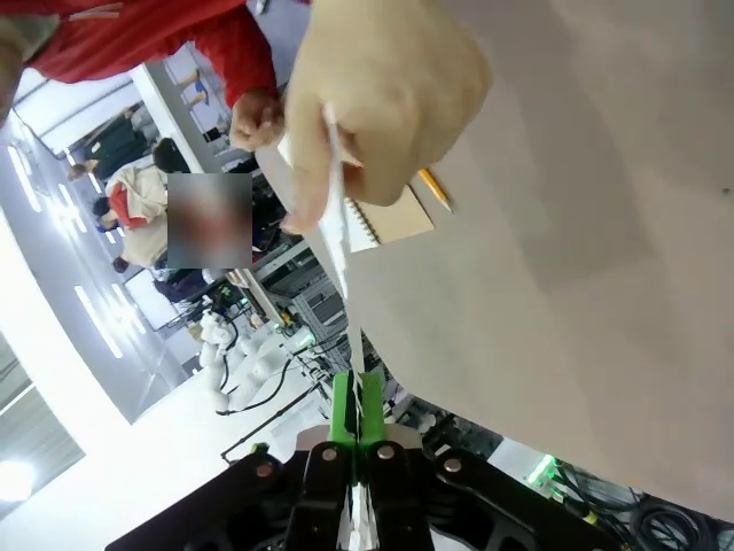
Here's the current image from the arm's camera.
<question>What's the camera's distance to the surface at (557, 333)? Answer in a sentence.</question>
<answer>The estimated depth of the surface at (557, 333) from the camera is 35.6 cm.</answer>
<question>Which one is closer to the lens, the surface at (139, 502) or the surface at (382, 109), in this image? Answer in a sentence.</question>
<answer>In this photo, of the surface at (139, 502) and the surface at (382, 109), the one closer to the camera is the surface at (382, 109).</answer>
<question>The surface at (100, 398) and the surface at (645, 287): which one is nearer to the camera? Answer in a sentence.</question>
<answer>Looking at the surface at (100, 398) and the surface at (645, 287), what sits nearer the lens is the surface at (645, 287).</answer>
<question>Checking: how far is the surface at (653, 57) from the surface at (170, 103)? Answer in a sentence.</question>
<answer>Measured point to point, the surface at (653, 57) and the surface at (170, 103) are 190.7 cm apart.</answer>
